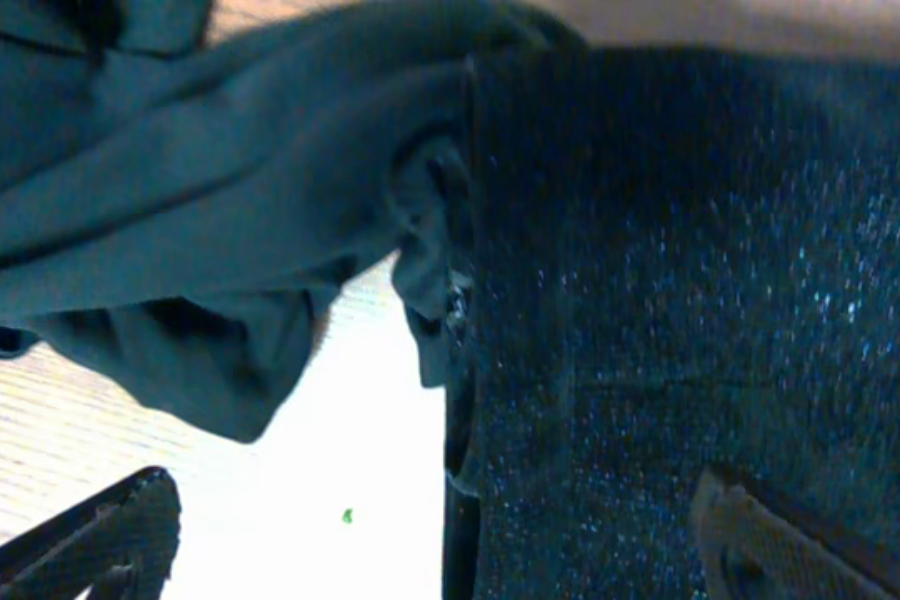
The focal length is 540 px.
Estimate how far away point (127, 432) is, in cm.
24.9
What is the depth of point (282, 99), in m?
0.196
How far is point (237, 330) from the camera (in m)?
0.211
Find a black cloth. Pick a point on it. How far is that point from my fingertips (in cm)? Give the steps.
Where the fingertips would meet: at (418, 492), depth ≈ 9.5 cm
Black cloth: at (150, 184), depth ≈ 18.4 cm
Ahead = object depth − fingertip depth = 18.4 − 9.5 = 8.9 cm
Right of the fingertips ≈ -9.3 cm
Down from the fingertips ≈ -7.4 cm
Total distance = √(ahead² + right² + down²) = √(8.9² + (-9.3)² + (-7.4)²) = 14.8 cm
